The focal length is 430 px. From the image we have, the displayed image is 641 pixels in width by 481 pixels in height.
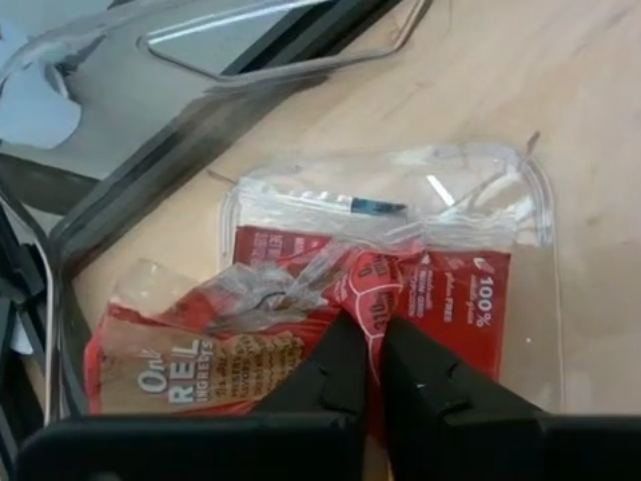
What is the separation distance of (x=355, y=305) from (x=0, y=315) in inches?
8.58

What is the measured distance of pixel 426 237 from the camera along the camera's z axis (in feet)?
0.52

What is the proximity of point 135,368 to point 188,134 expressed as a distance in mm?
140

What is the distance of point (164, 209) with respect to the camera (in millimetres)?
220

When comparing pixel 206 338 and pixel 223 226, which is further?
pixel 223 226

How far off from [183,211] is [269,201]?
69 mm

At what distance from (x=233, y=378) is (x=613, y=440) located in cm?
8.4

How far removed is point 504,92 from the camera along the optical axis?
171 mm

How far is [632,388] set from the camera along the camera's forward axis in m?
0.15

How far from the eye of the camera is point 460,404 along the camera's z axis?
0.198 feet

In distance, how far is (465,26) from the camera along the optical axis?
17.7cm

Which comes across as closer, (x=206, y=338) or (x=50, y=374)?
(x=206, y=338)

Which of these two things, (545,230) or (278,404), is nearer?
(278,404)

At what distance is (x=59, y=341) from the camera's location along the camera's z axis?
0.727 feet

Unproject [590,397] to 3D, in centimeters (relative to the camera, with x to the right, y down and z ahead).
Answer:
(9.8, 5.7, 15.3)

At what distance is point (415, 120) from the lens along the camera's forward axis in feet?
0.59

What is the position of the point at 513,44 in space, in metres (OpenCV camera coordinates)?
(0.077, -0.078, 0.170)
